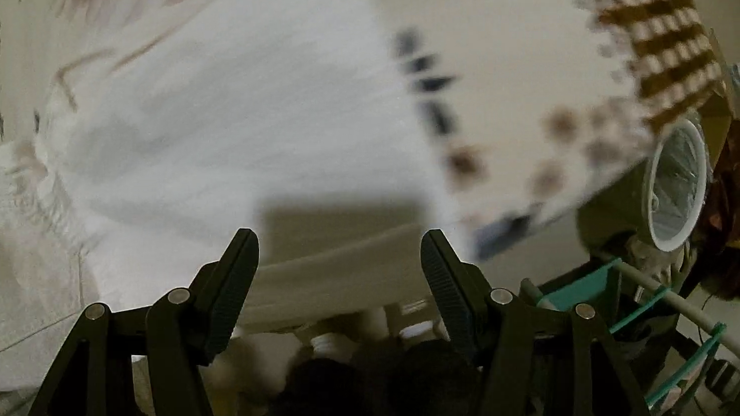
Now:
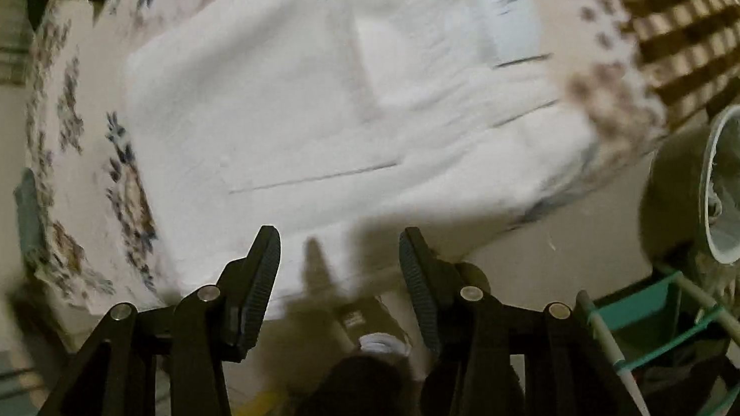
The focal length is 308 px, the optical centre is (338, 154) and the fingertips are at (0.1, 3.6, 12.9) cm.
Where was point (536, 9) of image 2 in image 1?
[562, 39]
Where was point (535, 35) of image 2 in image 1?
[559, 65]
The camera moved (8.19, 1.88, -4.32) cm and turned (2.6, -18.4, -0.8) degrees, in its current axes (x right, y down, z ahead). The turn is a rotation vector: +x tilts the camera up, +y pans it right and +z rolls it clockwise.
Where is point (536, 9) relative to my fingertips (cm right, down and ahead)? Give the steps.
Same point in image 1: (562, 39)
Lens distortion: too large to triangulate
Depth by eye ~ 14.8 cm
Right of the camera ~ 12.5 cm
Down from the camera ~ -9.2 cm
From the fingertips = (right, down, depth) - fingertips = (12.5, -9.2, 14.8) - (0.1, 3.6, 12.9) = (12.4, -12.8, 1.9) cm
Would closing now pinch that exact spot? no
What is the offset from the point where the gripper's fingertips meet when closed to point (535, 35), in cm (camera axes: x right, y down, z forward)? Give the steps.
Same point in image 1: (559, 65)
Lens distortion: too large to triangulate
Depth by eye ~ 14.9 cm
Right of the camera ~ 12.0 cm
Down from the camera ~ -7.3 cm
From the fingertips = (right, down, depth) - fingertips = (12.0, -7.3, 14.9) - (0.1, 3.6, 12.9) = (11.9, -10.9, 2.0) cm
Would closing now pinch that exact spot? no
